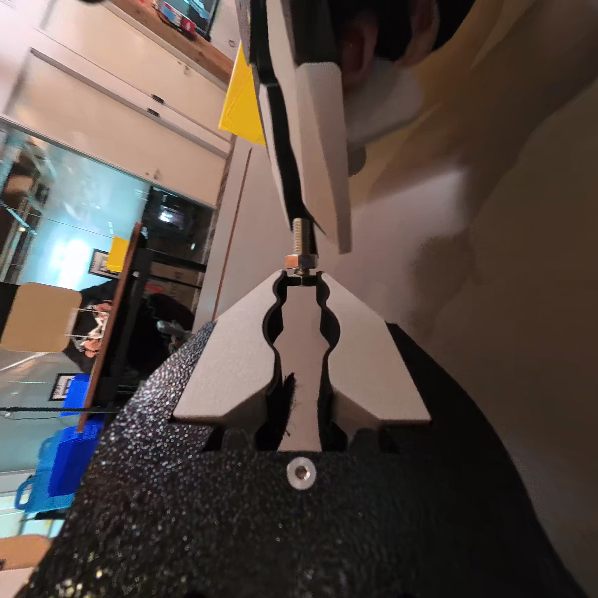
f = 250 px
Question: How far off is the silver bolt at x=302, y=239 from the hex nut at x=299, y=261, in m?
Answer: 0.013

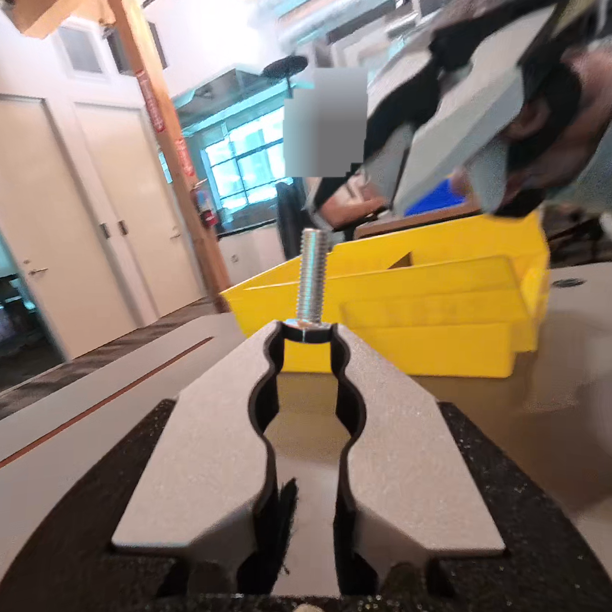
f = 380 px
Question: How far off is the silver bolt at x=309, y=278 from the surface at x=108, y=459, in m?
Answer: 0.081

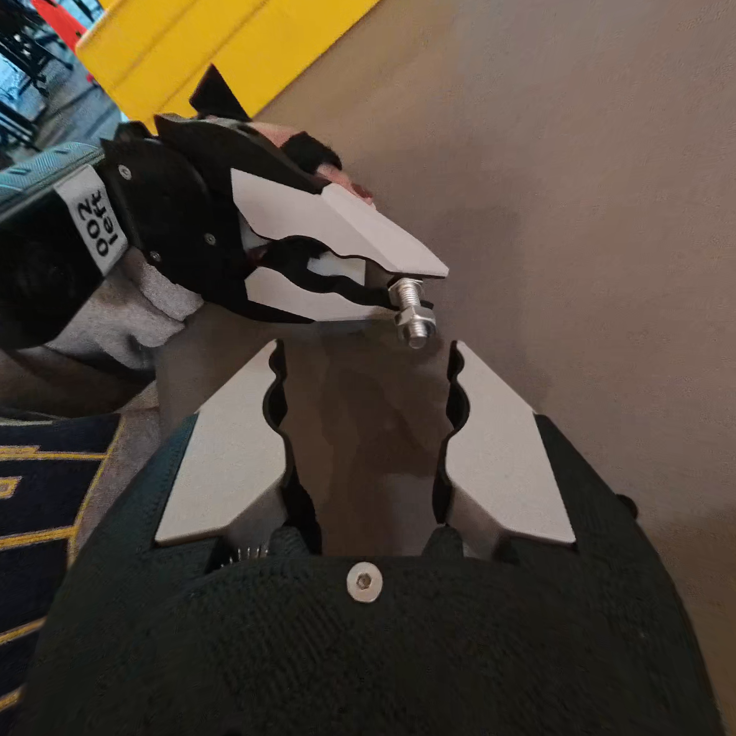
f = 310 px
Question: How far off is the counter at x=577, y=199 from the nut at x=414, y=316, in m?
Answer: 0.110

